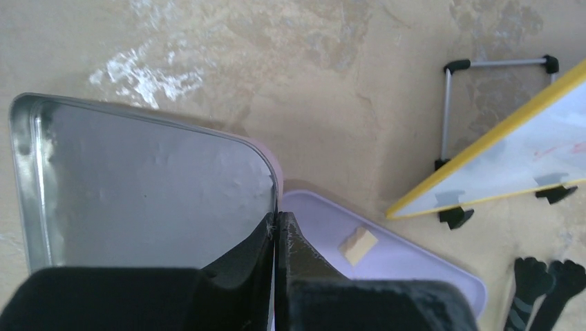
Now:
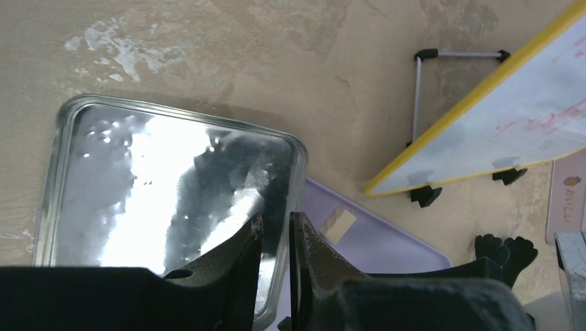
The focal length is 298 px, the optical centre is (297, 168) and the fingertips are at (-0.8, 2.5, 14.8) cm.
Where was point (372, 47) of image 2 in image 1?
[395, 61]
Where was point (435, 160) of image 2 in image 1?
[468, 180]
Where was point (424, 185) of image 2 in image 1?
[454, 206]
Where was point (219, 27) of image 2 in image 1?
[235, 52]
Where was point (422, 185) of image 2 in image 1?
[452, 206]
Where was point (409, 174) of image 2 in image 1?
[438, 195]
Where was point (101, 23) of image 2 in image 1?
[122, 56]
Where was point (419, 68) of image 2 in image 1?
[449, 81]
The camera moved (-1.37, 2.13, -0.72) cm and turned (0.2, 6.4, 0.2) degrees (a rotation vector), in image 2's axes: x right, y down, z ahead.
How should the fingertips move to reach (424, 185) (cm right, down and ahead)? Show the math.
In image 1: (454, 206)
Lens distortion: small
Without the rotation = (454, 206) rotated by (-0.2, -6.4, -0.2) degrees = (414, 205)
Disparity in y = 205 − 185 = 20 px
Pixels from centre = 205 − 168 = 37 px
Depth = (focal length × move down − pixels from centre × move ahead) / disparity = (298 × 2.13 − 37 × (-0.72)) / 20 = (634.74 − (-26.64)) / 20 = 661.38 / 20 = 33.1 cm
Right of the camera = (x − centre x) × depth / focal length = (424 − 297) × 33.1 / 298 = 14.1 cm
Down from the camera = (y − centre y) × depth / focal length = (185 − 168) × 33.1 / 298 = 1.9 cm
Offset = (right, down, depth) − fingertips = (14.1, 1.9, 33.1) − (-0.8, 2.5, 14.8) = (14.9, -0.6, 18.3) cm
Would closing now pinch that exact spot? no
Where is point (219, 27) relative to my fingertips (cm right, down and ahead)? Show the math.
In image 1: (235, 52)
Lens distortion: small
Without the rotation = (235, 52) rotated by (-0.2, -6.4, -0.2) degrees = (199, 50)
Disparity in y = 50 − 27 = 23 px
Pixels from centre = 50 − 168 = -118 px
Depth = (focal length × move down − pixels from centre × move ahead) / disparity = (298 × 2.13 − (-118) × (-0.72)) / 23 = (634.74 − 84.96) / 23 = 549.78 / 23 = 23.9 cm
Right of the camera = (x − centre x) × depth / focal length = (219 − 297) × 23.9 / 298 = -6.3 cm
Down from the camera = (y − centre y) × depth / focal length = (27 − 168) × 23.9 / 298 = -11.3 cm
Offset = (right, down, depth) − fingertips = (-6.3, -11.3, 23.9) − (-0.8, 2.5, 14.8) = (-5.5, -13.8, 9.1) cm
Would closing now pinch that exact spot? no
